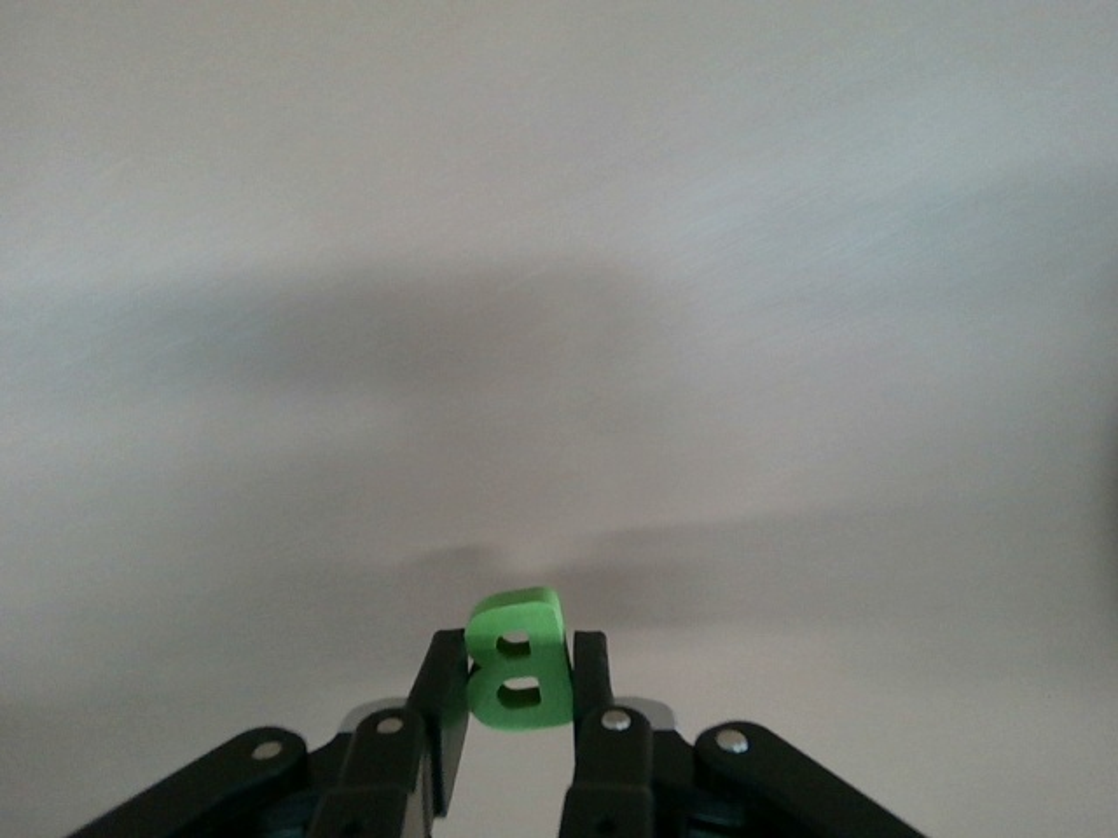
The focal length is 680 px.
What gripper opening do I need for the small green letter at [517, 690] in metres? 0.020
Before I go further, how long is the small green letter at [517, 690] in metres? 0.032
